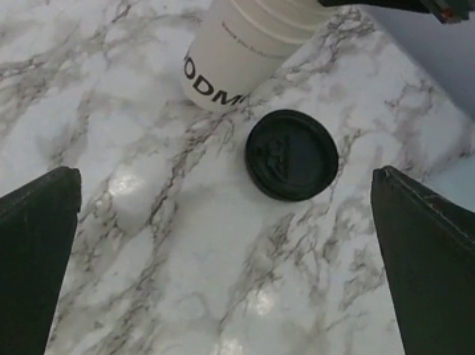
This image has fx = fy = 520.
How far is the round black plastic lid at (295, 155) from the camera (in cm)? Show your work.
Actual size ≈ 9.4 cm
Opposite edges: (246, 155), (337, 155)
Size in the image = 337 − 246 = 91 px
Distance = focal length × actual size ÷ size in the image = 520 × 9.4 ÷ 91 = 53.7 cm
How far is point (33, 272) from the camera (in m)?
0.116
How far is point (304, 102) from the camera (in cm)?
58.2
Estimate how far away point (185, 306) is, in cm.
43.5
